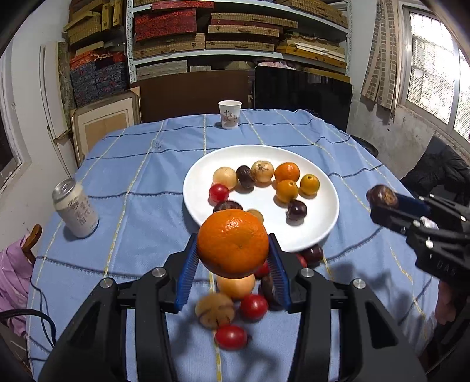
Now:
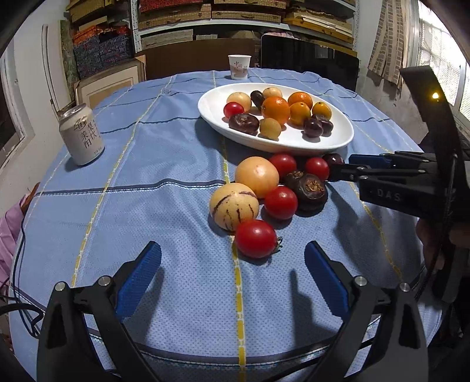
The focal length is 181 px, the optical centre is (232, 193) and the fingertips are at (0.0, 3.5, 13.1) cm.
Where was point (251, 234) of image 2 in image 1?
[227, 336]
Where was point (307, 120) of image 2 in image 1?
[293, 200]
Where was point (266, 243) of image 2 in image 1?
[238, 342]
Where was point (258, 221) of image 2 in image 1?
[233, 326]
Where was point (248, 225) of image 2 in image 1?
[225, 330]
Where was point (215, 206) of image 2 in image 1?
[200, 314]
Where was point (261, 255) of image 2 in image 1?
[235, 348]
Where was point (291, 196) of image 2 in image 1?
[262, 304]
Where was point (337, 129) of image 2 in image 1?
[323, 207]
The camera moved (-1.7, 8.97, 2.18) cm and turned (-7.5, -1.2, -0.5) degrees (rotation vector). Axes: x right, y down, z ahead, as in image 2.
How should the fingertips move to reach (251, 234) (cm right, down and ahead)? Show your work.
Same point in image 1: (227, 336)
Lens distortion: too large to triangulate
Depth ≈ 12.5 cm
Right of the camera = (x − centre x) × depth / focal length = (251 − 232) × 12.5 / 181 = 1.3 cm
Down from the camera = (y − centre y) × depth / focal length = (234 − 193) × 12.5 / 181 = 2.8 cm
Offset = (right, down, depth) − fingertips = (1.3, 2.8, 12.5) − (0.0, 3.5, 13.1) = (1.3, -0.7, -0.6) cm
Between the fingers? yes
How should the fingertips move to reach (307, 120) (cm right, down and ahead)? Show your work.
Same point in image 1: (293, 200)
Lens distortion: too large to triangulate
Depth ≈ 23.2 cm
Right of the camera ≈ 11.0 cm
Down from the camera ≈ -10.7 cm
Offset = (right, down, depth) − fingertips = (11.0, -10.7, 23.2) − (0.0, 3.5, 13.1) = (11.0, -14.2, 10.1) cm
Between the fingers? no
